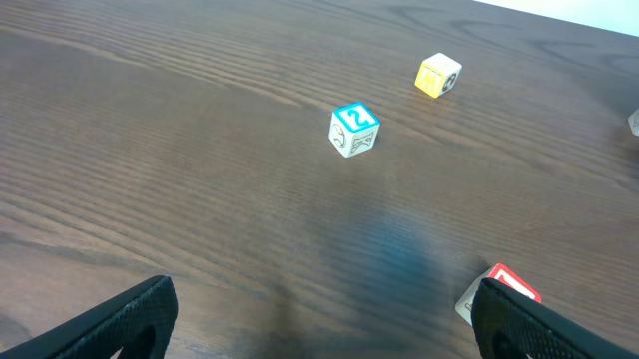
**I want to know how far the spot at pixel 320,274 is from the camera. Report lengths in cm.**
Close to 21.4 cm.

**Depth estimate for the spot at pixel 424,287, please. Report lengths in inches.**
8.5 in, roughly.

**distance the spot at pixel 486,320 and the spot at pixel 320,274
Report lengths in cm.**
Around 13.7 cm, point to point.

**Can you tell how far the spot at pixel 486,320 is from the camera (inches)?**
I'd say 3.5 in.

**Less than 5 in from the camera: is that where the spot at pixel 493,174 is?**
nope

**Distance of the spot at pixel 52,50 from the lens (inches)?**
The depth is 12.8 in.

